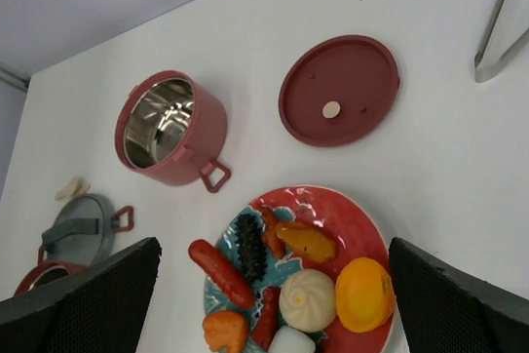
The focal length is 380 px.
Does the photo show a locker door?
nope
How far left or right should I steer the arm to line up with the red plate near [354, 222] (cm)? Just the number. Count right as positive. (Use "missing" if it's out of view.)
7.6
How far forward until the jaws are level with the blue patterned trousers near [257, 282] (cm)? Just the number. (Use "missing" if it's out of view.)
missing
